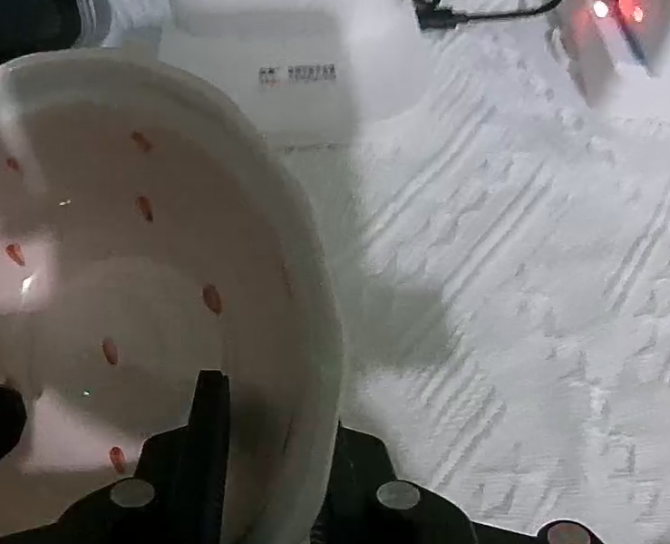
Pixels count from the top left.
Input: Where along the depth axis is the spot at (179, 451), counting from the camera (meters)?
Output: 0.091m
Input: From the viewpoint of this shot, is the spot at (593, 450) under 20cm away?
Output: yes
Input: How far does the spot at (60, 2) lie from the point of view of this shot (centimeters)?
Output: 17.6cm
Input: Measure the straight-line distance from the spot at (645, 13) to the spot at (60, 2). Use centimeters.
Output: 22.3cm
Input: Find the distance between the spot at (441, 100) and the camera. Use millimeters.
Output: 200mm
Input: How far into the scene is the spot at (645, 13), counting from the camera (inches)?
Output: 6.7in
